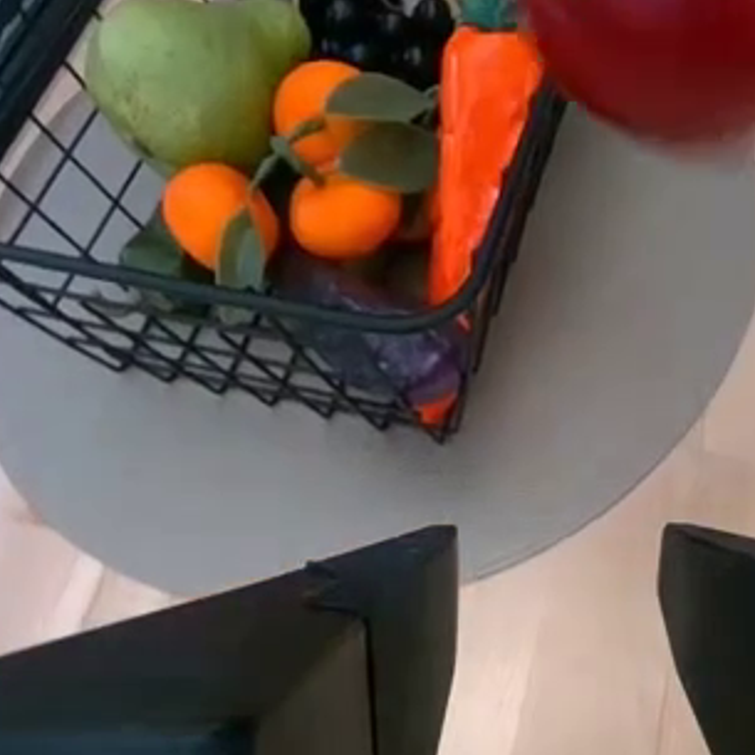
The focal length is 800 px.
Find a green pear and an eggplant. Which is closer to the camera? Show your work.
Green pear: at (176, 70), depth ≈ 30.9 cm
Eggplant: at (392, 365), depth ≈ 27.6 cm
Compare the depths: 27.6 < 30.9
Closer to the camera: eggplant
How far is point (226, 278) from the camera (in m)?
0.295
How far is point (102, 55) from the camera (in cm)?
31.1
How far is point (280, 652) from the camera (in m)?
0.051
